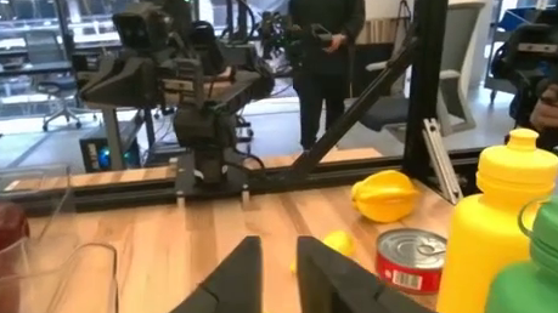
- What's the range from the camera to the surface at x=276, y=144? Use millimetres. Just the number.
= 3535
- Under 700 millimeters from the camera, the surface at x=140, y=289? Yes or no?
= Yes.
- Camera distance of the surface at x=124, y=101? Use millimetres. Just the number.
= 437
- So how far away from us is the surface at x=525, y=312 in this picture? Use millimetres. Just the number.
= 208
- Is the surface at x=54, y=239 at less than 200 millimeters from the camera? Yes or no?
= No.
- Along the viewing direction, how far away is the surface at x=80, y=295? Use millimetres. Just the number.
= 419
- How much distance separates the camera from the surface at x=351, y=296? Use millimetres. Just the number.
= 70
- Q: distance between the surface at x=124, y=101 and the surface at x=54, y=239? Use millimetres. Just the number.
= 242
